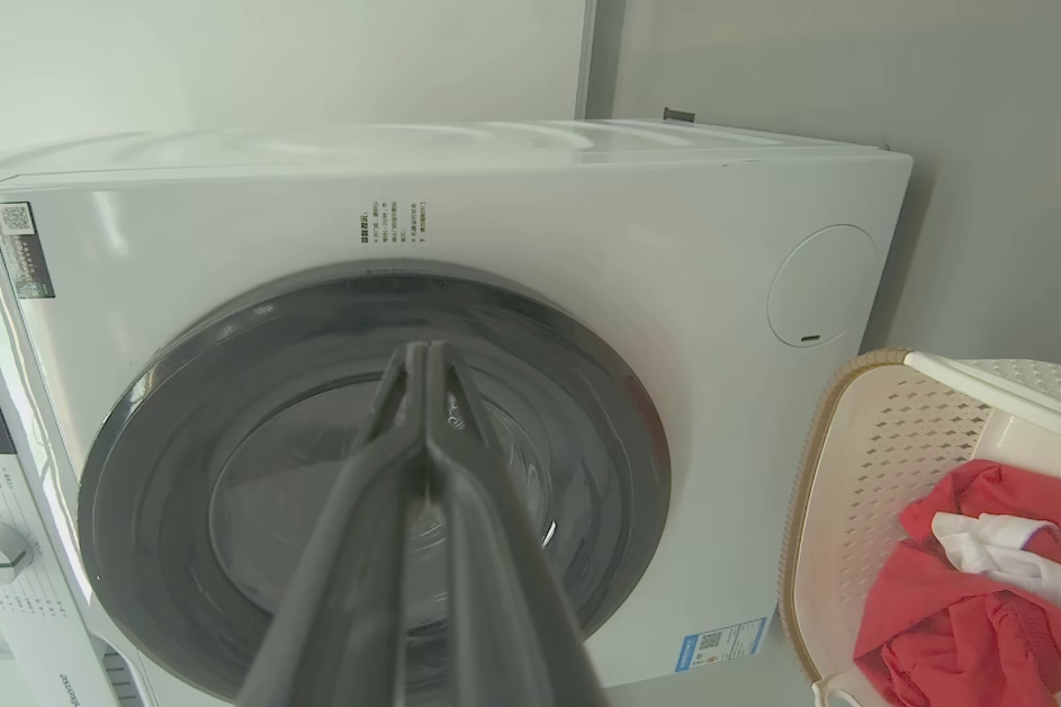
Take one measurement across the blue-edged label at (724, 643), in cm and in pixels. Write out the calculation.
True size ≈ 10.0 cm
Edge pixels: (680, 654), (762, 635)
Size in pixels = √((762 − 680)² + (654 − 635)²) = 84 px
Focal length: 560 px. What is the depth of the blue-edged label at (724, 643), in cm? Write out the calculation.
Depth = focal length × true size ÷ size in pixels = 560 × 10.0 ÷ 84 = 66.7 cm
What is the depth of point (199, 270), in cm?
39.8
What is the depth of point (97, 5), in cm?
81.0
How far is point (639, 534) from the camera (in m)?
0.51
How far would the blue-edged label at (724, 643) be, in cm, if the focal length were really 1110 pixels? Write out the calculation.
Depth = focal length × true size ÷ size in pixels = 1110 × 10.0 ÷ 84 = 132.1 cm
